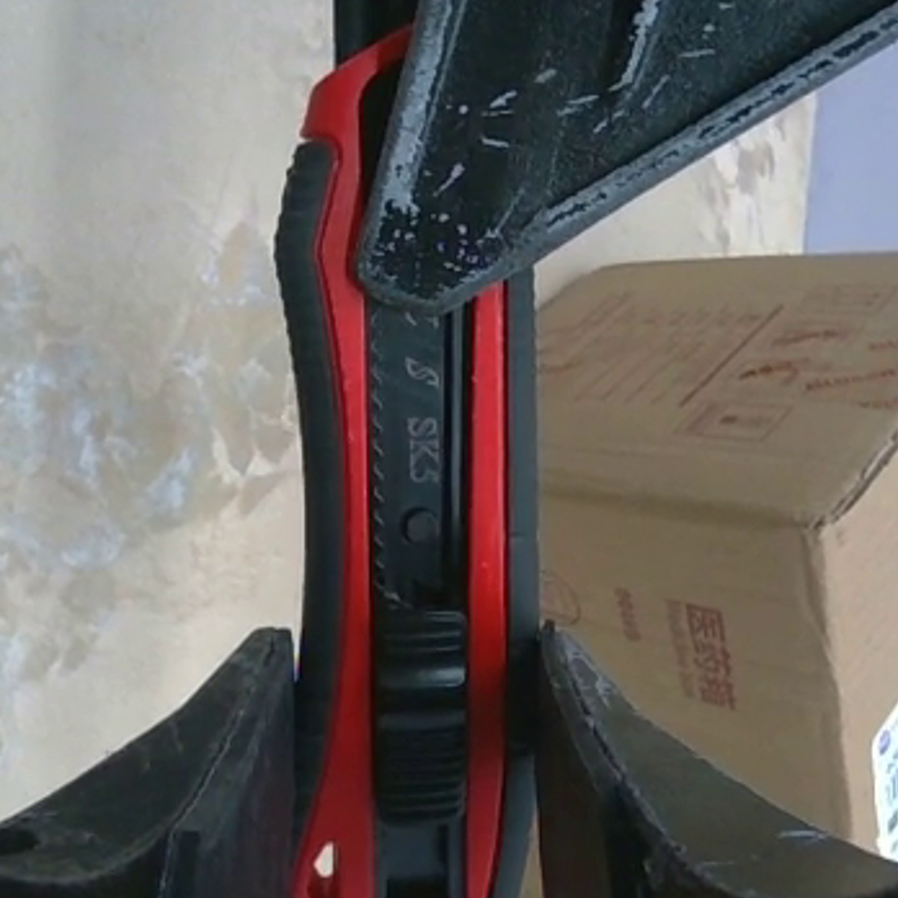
- To centre the box located at column 785, row 442 in the next shot, should the wrist yaw right or left?
Options: right | left
- right
- Which side should I shove the box located at column 785, row 442 from, right or left, so it slides out of the frame across the more distant side edge?
Options: right | left
- right
